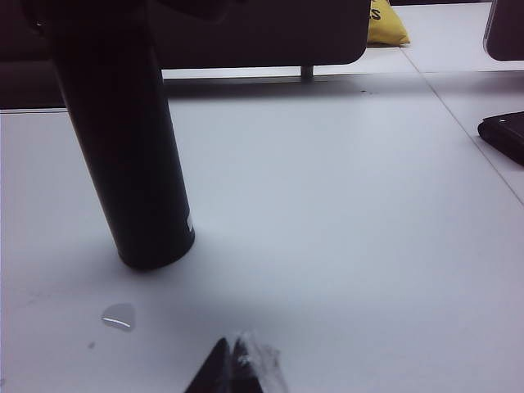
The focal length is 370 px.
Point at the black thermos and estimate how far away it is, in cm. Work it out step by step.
Location: (127, 147)
Endpoints: (77, 139), (167, 104)
Size in the image = √((167 - 77)² + (139 - 104)²) = 97 px
Real size ≈ 6.3 cm
Distance from the camera = focal length × real size / size in the image = 370 × 6.3 / 97 = 24.0 cm
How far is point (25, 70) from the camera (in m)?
0.69
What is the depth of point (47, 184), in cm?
42.2
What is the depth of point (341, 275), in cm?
29.0
